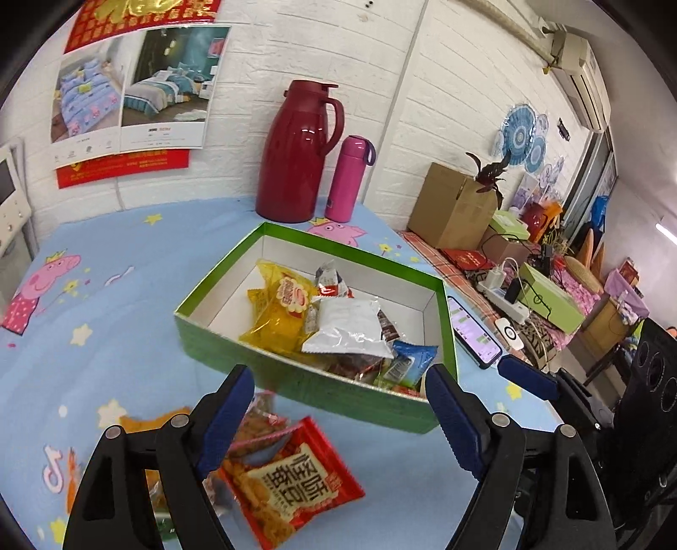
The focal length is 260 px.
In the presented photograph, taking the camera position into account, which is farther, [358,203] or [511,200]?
[511,200]

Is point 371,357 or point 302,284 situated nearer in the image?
point 371,357

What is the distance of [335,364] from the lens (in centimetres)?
24.2

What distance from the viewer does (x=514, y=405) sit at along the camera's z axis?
0.991ft

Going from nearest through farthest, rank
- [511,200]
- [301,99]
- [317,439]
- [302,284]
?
[317,439]
[302,284]
[301,99]
[511,200]

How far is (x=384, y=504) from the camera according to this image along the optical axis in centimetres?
18.5

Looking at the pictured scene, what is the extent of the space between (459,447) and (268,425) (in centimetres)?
15.1

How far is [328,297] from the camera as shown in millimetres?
282

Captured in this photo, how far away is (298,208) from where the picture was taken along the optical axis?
520mm

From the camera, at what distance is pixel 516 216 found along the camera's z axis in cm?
115.0

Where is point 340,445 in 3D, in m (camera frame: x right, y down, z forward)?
(0.001, 0.144, 0.225)

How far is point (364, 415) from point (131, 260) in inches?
16.51

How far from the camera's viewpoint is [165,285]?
0.31 metres

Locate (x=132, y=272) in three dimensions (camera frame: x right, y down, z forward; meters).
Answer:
(-0.323, -0.039, 0.311)

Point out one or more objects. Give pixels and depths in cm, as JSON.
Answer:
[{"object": "red packet", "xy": [292, 478], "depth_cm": 16.2}, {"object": "yellow packet", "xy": [279, 313], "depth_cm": 22.7}, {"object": "red thermos jug", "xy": [296, 156], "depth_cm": 44.7}, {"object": "blue packet", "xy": [413, 356], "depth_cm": 24.4}, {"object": "pink bottle", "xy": [349, 177], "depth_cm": 51.3}, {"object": "white foil packet", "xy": [347, 326], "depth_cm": 24.7}]

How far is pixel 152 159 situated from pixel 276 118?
0.28 m

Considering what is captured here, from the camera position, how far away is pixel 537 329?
617mm

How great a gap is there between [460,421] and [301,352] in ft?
0.57
